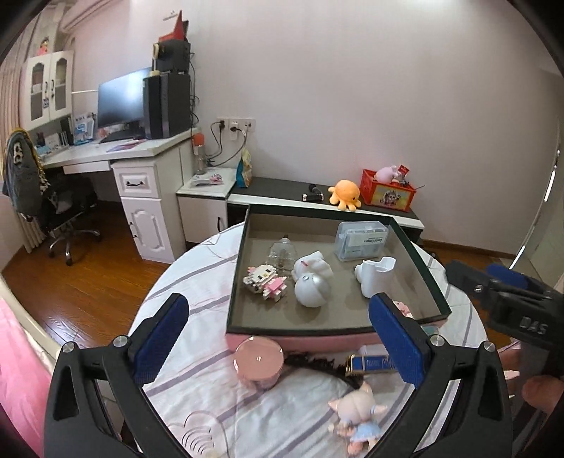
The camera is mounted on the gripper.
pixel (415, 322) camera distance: 7.4 cm
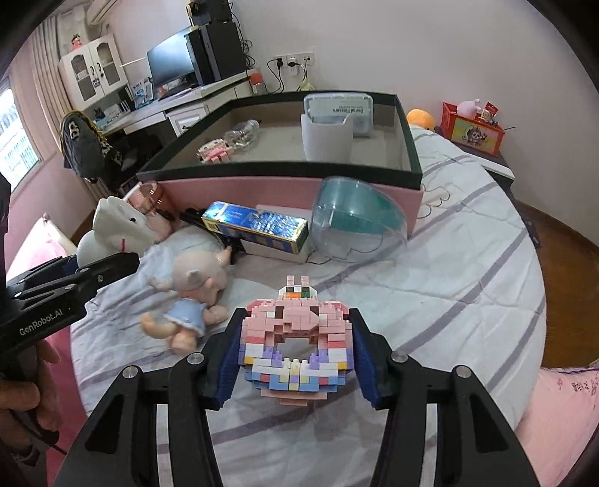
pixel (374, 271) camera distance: 15.6 cm
